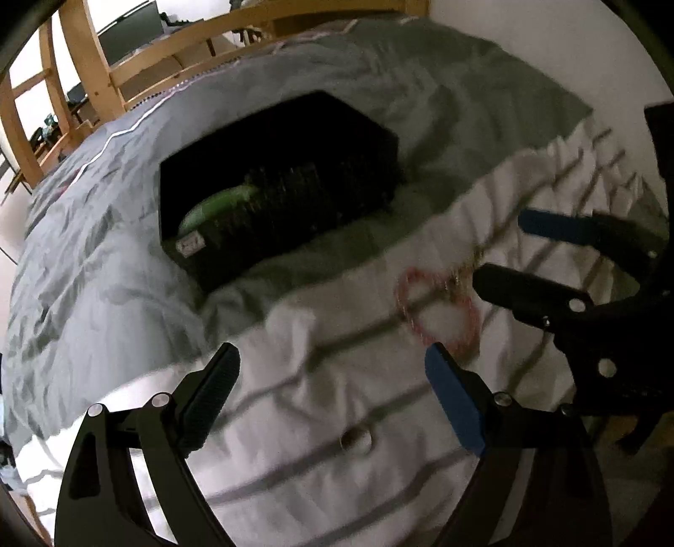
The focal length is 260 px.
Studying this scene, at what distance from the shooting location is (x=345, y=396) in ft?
0.476

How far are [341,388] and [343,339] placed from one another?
0.100 ft

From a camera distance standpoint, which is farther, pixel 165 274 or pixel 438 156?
pixel 438 156

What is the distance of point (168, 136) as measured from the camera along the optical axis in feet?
0.890

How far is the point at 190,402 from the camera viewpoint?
0.069 meters

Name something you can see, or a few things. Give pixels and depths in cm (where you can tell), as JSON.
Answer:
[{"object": "gold chain", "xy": [461, 273]}, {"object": "pink beaded bracelet", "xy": [437, 311]}, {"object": "small ring", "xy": [356, 439]}, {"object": "black open box", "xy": [278, 185], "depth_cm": 14.3}]

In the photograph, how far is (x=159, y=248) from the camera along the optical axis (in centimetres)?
18.3

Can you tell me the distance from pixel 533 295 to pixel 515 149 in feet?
0.818

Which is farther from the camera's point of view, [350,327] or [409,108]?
[409,108]

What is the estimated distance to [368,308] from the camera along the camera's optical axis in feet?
0.558

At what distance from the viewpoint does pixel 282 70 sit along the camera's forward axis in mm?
319

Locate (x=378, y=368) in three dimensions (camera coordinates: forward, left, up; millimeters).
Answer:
(153, -27, -55)

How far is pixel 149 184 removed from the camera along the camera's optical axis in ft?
0.734

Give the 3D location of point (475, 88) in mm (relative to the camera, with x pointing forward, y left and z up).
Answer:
(281, -222, 302)

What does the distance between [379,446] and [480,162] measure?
24.0cm

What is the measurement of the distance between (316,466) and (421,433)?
0.215 ft

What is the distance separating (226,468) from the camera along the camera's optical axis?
11.9 cm
